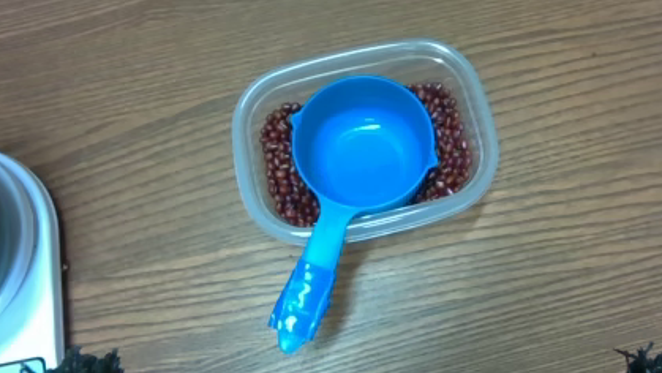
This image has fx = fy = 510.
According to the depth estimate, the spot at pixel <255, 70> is 416 millimetres from the camera.
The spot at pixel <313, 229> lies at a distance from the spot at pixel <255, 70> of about 175 millimetres.
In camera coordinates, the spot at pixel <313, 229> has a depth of 296 millimetres.
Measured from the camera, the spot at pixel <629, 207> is 357 millimetres away.
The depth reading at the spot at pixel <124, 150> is 409 millimetres.
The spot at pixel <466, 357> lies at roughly 344 millimetres from the camera.
